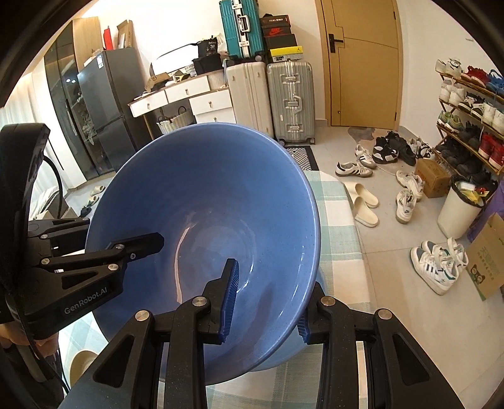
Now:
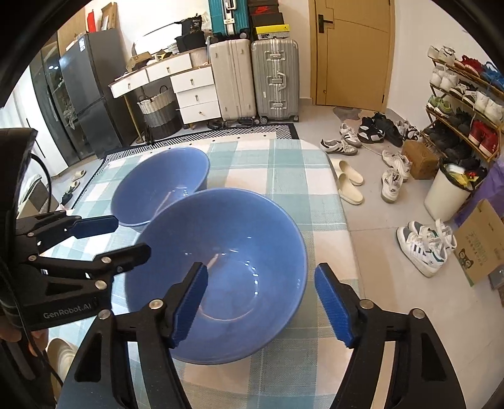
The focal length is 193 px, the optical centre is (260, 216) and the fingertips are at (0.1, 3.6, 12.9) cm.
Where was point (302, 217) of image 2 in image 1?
[323, 248]
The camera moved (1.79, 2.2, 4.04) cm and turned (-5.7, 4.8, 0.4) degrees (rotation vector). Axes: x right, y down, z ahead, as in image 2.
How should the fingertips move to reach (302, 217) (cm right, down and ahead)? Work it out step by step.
Same point in image 1: (323, 248)
Lens distortion: too large to triangulate
Depth by eye ≈ 31.5 cm
Right of the camera = (x - centre x) · depth / focal length = (302 - 260) · 31.5 / 193 = 6.9 cm
Down from the camera = (y - centre y) · depth / focal length = (217 - 216) · 31.5 / 193 = 0.2 cm
Offset = (right, down, depth) - fingertips = (6.9, 0.2, 31.5) - (0.1, 3.6, 12.9) = (6.8, -3.4, 18.6) cm
Is that point where the fingertips would close? no
